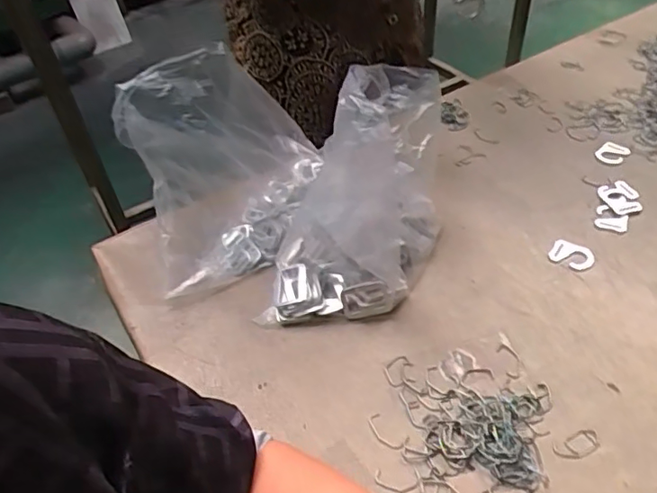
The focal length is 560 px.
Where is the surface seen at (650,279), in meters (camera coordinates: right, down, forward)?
(0.349, 0.036, 0.611)

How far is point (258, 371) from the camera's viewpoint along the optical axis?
565 mm

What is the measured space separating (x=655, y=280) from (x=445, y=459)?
1.052ft

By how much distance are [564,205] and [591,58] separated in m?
0.419

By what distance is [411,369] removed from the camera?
1.785 feet

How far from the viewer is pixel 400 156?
59.1 cm

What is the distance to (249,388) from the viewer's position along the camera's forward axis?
551mm

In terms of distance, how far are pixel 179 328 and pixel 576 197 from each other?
1.658 feet

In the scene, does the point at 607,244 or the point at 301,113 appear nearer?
the point at 607,244

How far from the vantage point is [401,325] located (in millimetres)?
583

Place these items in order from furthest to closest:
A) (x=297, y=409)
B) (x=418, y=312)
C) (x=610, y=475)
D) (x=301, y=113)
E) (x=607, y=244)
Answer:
1. (x=301, y=113)
2. (x=607, y=244)
3. (x=418, y=312)
4. (x=297, y=409)
5. (x=610, y=475)

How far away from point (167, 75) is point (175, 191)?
13.0cm

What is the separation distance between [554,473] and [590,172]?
0.439 meters

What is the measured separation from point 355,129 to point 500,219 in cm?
27.4

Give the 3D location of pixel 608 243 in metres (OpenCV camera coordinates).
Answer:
(0.327, -0.004, 0.657)

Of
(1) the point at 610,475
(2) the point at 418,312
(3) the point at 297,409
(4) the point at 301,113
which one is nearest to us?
(1) the point at 610,475

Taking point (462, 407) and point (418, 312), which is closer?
point (462, 407)

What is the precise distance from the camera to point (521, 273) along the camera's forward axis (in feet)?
2.016

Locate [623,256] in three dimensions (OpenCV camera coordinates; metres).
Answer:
(0.334, 0.012, 0.637)

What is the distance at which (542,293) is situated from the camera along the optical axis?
1.964 ft

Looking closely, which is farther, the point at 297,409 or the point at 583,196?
the point at 583,196

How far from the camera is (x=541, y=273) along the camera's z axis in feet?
2.025

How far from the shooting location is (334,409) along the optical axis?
522 millimetres
